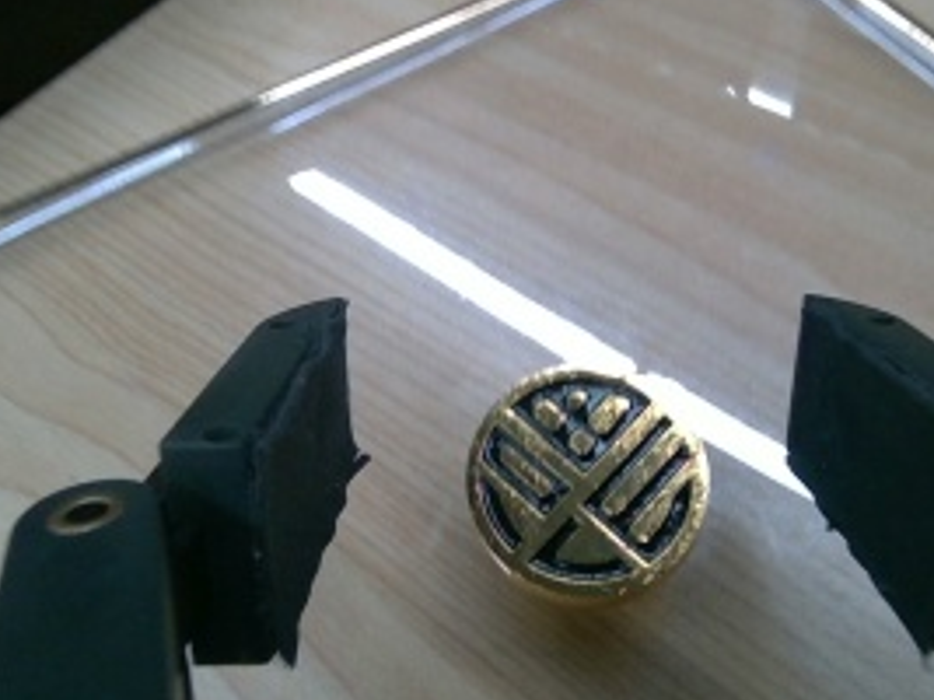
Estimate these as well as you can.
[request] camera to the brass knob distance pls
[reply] Around 0.100 m.
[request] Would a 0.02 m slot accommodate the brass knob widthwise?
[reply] Nope.
